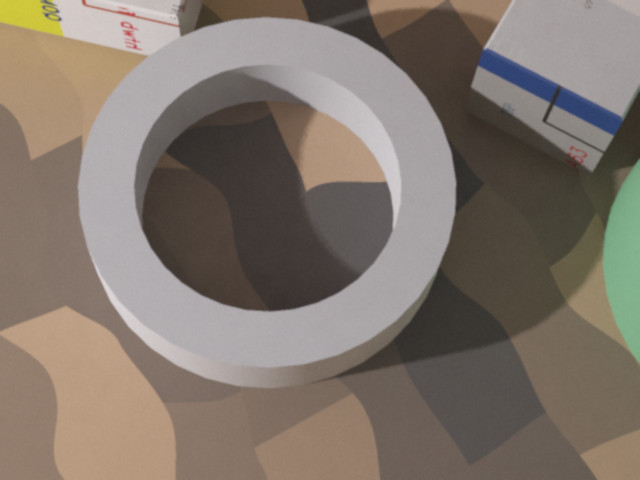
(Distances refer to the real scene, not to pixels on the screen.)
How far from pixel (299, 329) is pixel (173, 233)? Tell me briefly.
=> ~5.7 cm
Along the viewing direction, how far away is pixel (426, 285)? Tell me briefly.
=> Estimated at 36.0 cm.
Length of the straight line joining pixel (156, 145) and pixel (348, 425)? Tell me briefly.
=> Around 10.1 cm, point to point.
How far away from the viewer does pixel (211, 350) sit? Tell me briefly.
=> Roughly 35.2 cm.
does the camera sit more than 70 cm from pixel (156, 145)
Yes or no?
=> No.
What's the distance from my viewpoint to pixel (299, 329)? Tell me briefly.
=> It's about 35.5 cm away.
